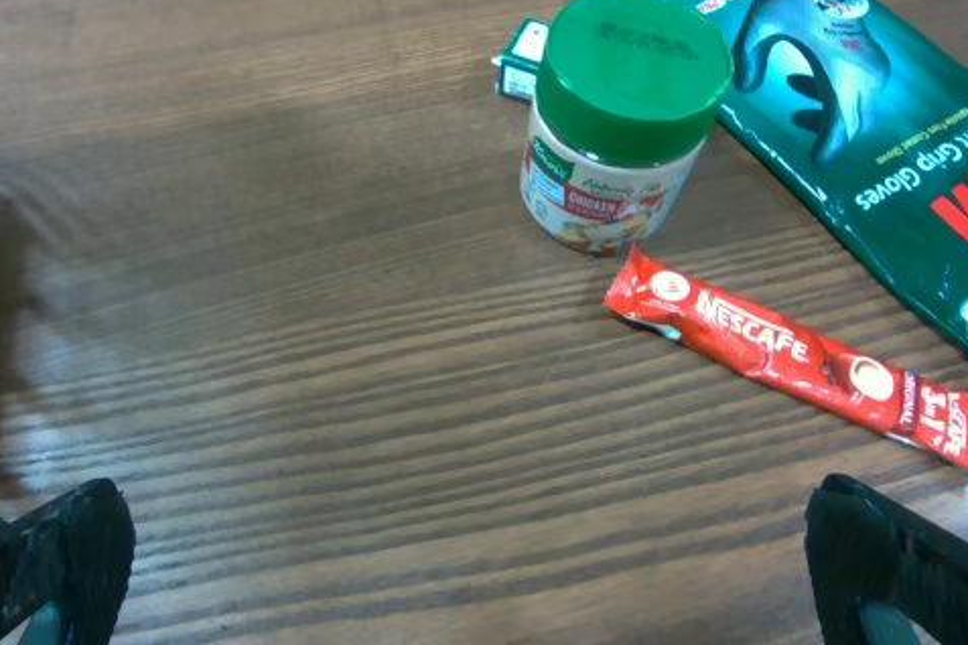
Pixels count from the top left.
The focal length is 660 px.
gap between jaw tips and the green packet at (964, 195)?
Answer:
About 300 mm
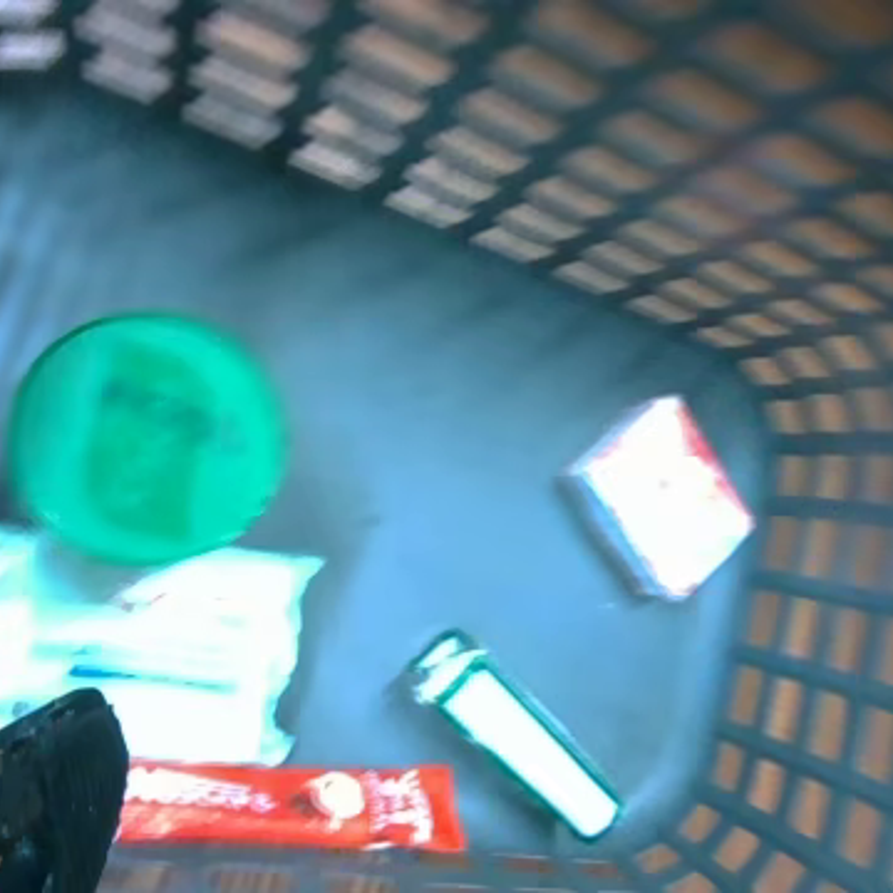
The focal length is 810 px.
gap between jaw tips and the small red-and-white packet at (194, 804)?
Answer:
About 199 mm
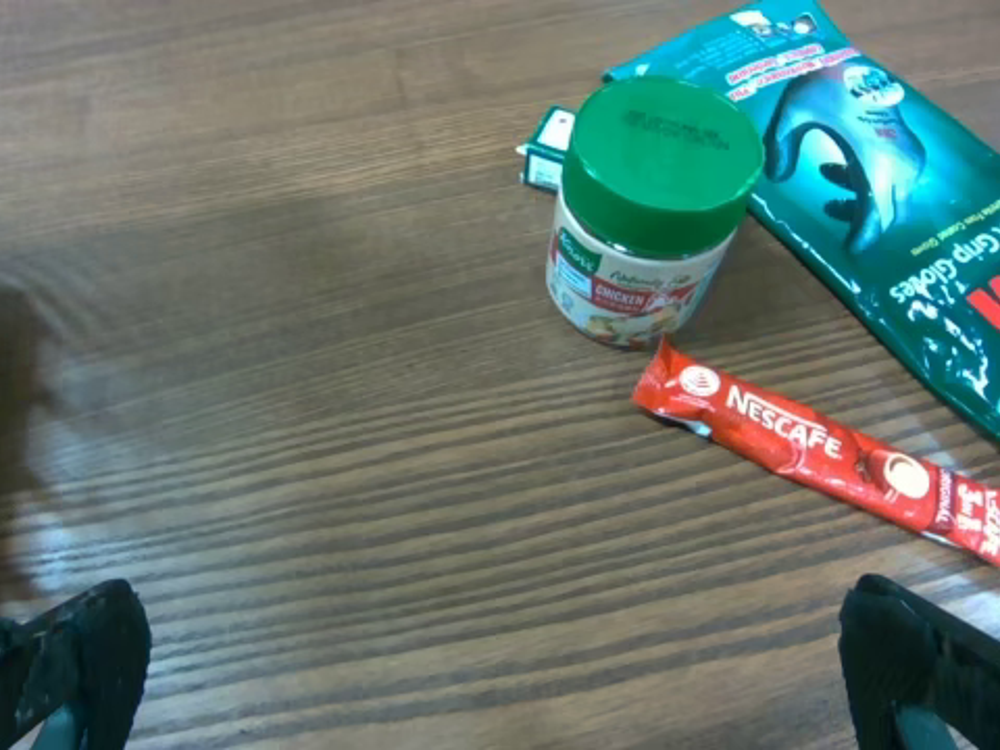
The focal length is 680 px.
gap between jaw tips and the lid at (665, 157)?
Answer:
About 176 mm
